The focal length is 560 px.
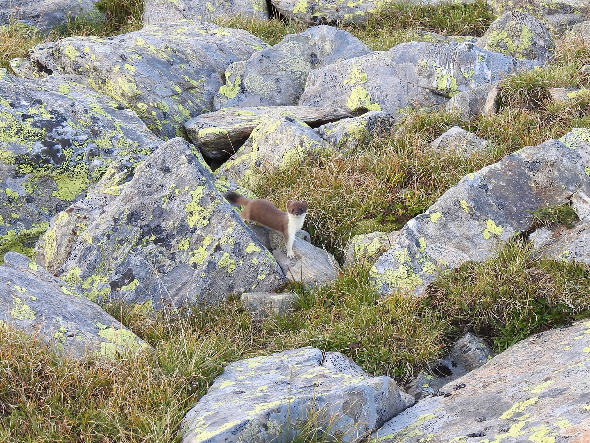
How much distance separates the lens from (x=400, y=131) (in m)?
7.89

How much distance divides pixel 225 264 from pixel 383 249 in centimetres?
181

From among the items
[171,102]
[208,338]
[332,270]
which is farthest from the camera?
[171,102]

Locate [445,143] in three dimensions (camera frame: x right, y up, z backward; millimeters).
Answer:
(2043, 1056, -7543)

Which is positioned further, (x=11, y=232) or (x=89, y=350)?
(x=11, y=232)

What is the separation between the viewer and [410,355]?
16.9ft

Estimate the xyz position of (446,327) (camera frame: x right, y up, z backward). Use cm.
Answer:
(147, -103, -541)

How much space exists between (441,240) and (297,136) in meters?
2.77

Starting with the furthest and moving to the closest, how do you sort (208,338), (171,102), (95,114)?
1. (171,102)
2. (95,114)
3. (208,338)

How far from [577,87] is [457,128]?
2.12m

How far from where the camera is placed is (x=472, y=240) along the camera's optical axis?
6.07m

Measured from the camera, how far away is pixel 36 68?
352 inches

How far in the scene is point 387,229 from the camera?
22.1 feet

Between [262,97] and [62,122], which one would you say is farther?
[262,97]

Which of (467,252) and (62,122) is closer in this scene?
(467,252)

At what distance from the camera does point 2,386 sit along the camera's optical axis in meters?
3.88

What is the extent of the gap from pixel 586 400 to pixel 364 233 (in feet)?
11.7

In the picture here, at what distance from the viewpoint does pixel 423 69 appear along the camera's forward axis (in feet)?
29.8

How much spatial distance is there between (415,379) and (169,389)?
225cm

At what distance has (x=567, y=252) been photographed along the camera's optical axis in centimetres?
534

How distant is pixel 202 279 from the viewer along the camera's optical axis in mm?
5832

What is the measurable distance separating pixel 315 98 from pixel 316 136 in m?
1.63

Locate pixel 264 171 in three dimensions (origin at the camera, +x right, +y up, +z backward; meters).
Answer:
(-0.43, 0.71, -7.92)
